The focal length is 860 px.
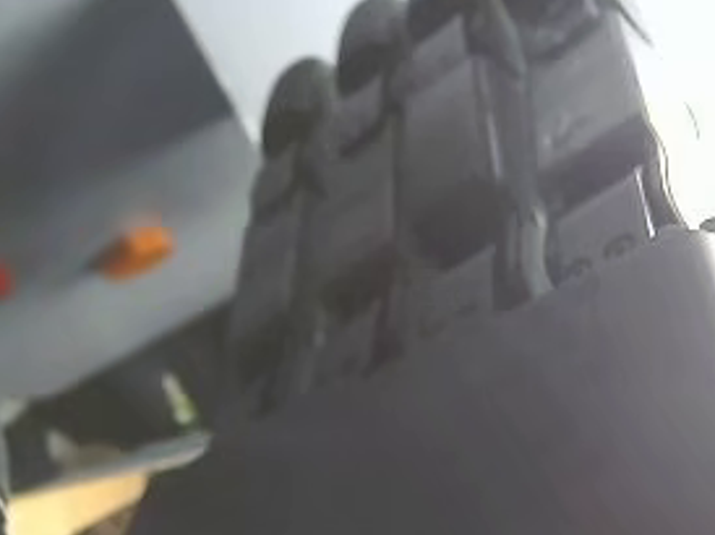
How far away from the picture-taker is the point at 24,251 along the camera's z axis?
47.5 cm

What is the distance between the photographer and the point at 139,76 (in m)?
0.35

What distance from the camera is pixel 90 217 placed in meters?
0.48

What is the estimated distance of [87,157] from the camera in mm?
403

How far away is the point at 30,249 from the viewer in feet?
1.56
